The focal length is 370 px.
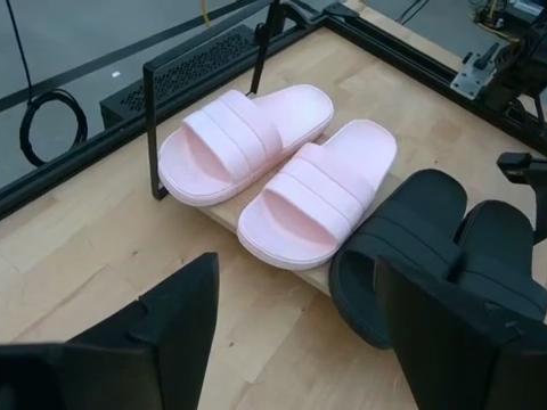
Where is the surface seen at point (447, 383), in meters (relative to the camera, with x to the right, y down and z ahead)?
(0.035, 0.036, 0.073)

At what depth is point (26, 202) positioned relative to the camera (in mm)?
389

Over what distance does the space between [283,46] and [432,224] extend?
1.455 feet

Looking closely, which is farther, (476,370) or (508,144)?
(508,144)

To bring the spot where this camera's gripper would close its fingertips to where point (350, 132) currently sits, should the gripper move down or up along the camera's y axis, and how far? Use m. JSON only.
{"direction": "up", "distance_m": 0.113}

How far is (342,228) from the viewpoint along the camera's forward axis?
0.37 m

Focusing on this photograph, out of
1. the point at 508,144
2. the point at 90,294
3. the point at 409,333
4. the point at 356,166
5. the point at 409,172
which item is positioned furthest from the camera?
the point at 508,144

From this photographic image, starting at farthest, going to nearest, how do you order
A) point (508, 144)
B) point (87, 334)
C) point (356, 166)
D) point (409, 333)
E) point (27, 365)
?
1. point (508, 144)
2. point (356, 166)
3. point (409, 333)
4. point (87, 334)
5. point (27, 365)

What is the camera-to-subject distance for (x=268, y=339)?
364mm

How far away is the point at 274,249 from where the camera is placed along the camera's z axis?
14.25 inches

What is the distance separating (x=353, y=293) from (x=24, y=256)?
1.068 feet

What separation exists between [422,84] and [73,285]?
670mm

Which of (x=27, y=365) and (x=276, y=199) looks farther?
(x=276, y=199)

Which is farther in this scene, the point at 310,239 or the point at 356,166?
the point at 356,166

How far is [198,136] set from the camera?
0.38 metres

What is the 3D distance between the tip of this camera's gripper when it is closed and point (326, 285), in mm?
278

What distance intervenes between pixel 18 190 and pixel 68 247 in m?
0.08

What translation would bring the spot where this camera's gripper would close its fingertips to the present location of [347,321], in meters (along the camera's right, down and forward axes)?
(0.060, 0.089, 0.236)

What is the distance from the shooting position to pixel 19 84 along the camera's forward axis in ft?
5.24

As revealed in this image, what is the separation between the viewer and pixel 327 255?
37.3 centimetres

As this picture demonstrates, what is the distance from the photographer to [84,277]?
360 mm

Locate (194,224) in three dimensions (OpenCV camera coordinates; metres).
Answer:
(-0.091, 0.023, 0.421)

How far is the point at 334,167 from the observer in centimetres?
40.2

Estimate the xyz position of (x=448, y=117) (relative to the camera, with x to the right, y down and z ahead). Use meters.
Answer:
(0.312, -0.156, 0.661)

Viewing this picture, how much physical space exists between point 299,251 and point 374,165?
156 millimetres

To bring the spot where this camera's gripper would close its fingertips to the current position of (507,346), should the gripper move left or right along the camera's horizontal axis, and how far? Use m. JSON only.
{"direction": "right", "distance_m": 0.029}

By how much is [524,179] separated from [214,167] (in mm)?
389
